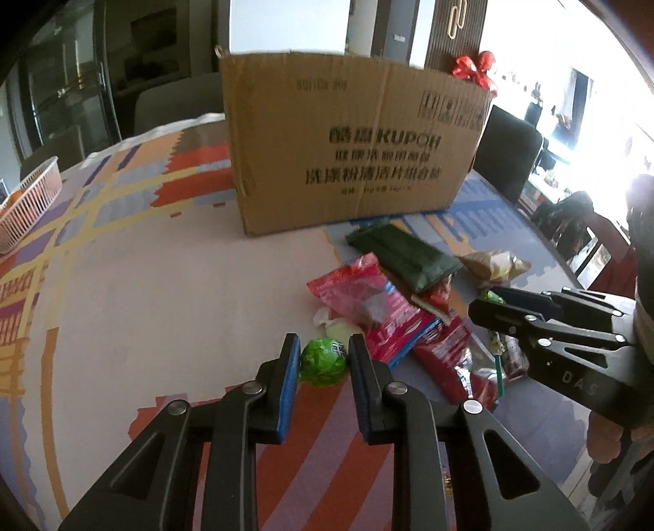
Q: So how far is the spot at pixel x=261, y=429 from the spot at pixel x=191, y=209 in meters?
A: They're about 0.240 m apart.
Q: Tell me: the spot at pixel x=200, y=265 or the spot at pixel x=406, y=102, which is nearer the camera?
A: The spot at pixel x=406, y=102, I think.
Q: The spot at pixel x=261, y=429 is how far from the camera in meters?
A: That's 0.065 m.
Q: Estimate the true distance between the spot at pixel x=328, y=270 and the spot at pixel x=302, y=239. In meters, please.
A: About 0.040 m apart.
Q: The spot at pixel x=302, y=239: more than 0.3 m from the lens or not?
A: no
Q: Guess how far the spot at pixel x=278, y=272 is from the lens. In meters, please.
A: 0.191 m or so.
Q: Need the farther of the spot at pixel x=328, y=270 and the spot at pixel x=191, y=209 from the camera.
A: Looks like the spot at pixel x=191, y=209.
